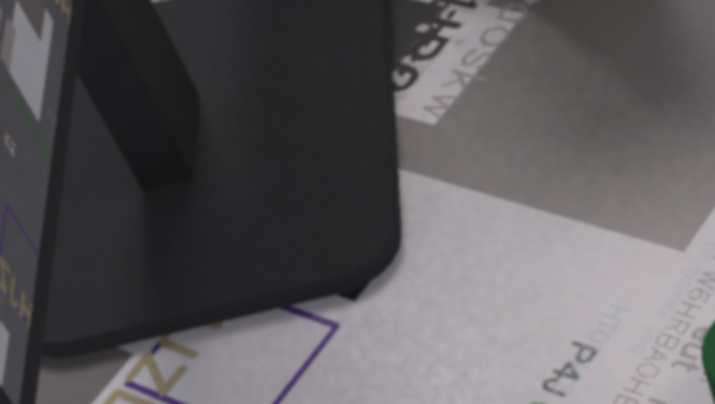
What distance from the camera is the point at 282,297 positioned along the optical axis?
0.793 m

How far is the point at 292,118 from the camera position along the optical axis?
2.843 ft

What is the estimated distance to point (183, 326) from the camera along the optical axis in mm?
804

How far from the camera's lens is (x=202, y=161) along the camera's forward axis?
0.866 metres
